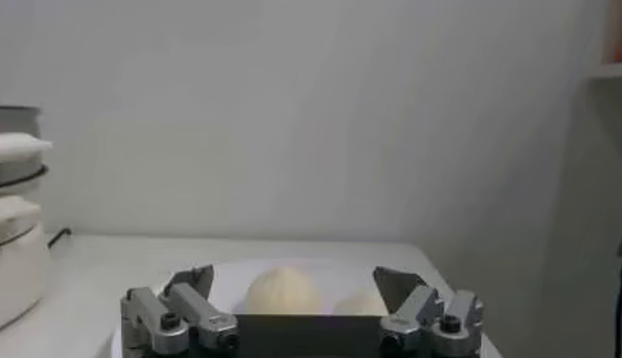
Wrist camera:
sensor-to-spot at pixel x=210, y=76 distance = 65.1cm
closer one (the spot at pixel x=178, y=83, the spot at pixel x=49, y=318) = The spot at pixel x=49, y=318
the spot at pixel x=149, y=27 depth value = 62.7cm
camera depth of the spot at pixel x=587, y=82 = 66.4cm
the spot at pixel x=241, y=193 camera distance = 69.0cm
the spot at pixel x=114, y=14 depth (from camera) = 62.0cm
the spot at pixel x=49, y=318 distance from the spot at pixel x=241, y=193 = 33.0cm
